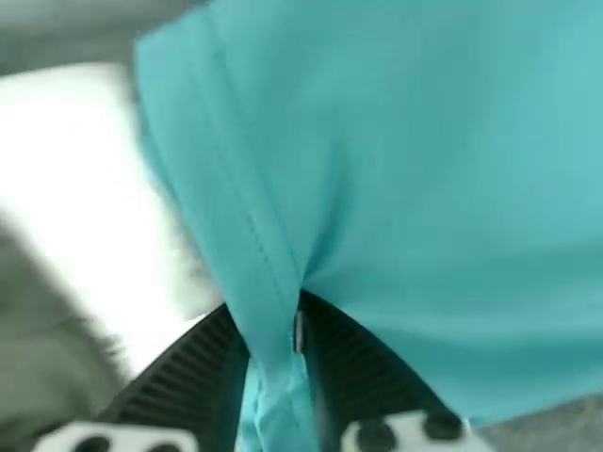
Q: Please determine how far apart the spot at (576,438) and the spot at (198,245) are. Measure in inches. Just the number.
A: 6.2
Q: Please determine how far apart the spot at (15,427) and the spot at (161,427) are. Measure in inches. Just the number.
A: 3.6
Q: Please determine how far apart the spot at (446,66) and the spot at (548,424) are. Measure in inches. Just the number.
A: 5.3
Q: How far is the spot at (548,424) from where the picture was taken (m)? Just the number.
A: 0.154
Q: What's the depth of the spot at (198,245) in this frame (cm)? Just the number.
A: 11.3
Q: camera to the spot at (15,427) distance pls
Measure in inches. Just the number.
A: 5.4
